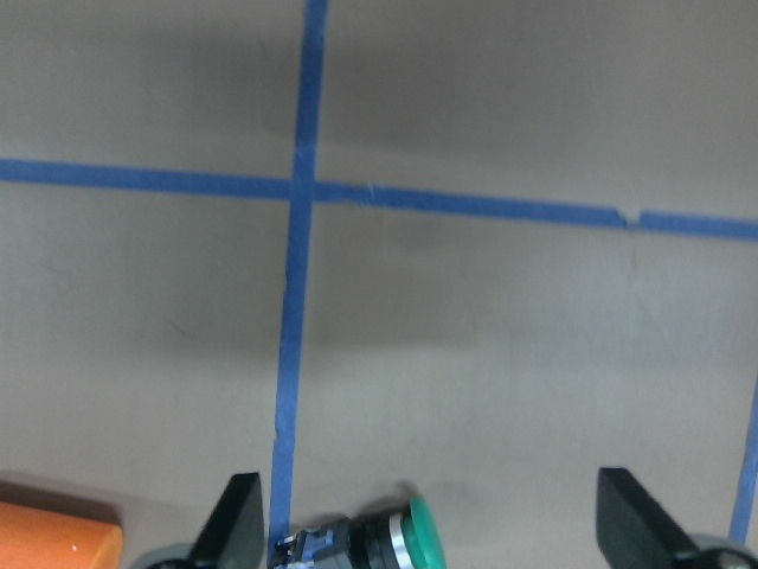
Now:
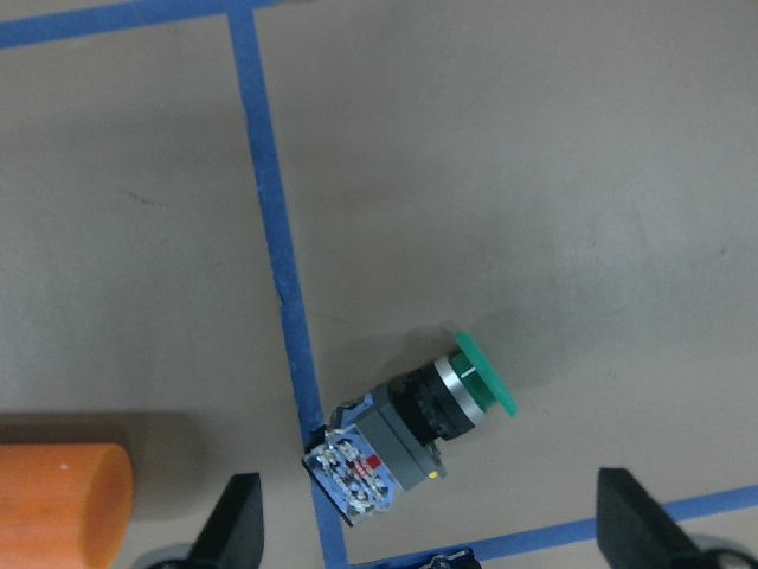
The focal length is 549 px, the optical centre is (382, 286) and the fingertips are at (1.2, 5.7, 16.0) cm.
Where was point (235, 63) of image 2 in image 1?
[287, 240]
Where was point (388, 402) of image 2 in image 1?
[344, 551]
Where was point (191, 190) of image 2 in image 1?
[224, 333]
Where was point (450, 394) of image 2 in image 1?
[394, 553]
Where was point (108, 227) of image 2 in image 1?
[148, 348]
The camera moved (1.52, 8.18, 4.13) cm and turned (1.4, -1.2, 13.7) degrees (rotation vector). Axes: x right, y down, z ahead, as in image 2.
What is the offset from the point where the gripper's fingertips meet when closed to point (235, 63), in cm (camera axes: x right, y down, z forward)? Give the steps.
Match in image 1: (287, 240)
Lens distortion: small
Without the rotation = (287, 240) rotated by (-1.4, 1.2, -13.7) degrees = (292, 276)
Parallax in y = 276 - 63 = 213 px
Pixels from centre = 276 - 286 = -10 px
Depth = (focal length × move down - pixels from centre × move ahead) / parallax = (549 × 8.18 - (-10) × 4.13) / 213 = (4490.82 - (-41.3)) / 213 = 4532.12 / 213 = 21.3 cm
Right of the camera = (x - centre x) × depth / focal length = (235 - 382) × 21.3 / 549 = -5.7 cm
Down from the camera = (y - centre y) × depth / focal length = (63 - 286) × 21.3 / 549 = -8.7 cm
Offset = (right, down, depth) - fingertips = (-5.7, -8.7, 21.3) - (1.2, 5.7, 16.0) = (-6.9, -14.4, 5.3) cm
Between the fingers? no
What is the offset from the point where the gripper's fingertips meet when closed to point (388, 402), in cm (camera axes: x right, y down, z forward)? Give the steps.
Match in image 1: (344, 551)
Lens distortion: small
Without the rotation = (344, 551) rotated by (-1.4, 1.2, -13.7) degrees = (421, 568)
Parallax in y = 568 - 402 = 166 px
Pixels from centre = 568 - 286 = 282 px
Depth = (focal length × move down - pixels from centre × move ahead) / parallax = (549 × 8.18 - 282 × 4.13) / 166 = (4490.82 - 1164.66) / 166 = 3326.16 / 166 = 20.0 cm
Right of the camera = (x - centre x) × depth / focal length = (388 - 382) × 20.0 / 549 = 0.2 cm
Down from the camera = (y - centre y) × depth / focal length = (402 - 286) × 20.0 / 549 = 4.2 cm
Offset = (right, down, depth) - fingertips = (0.2, 4.2, 20.0) - (1.2, 5.7, 16.0) = (-1.0, -1.5, 4.0) cm
Between the fingers? no
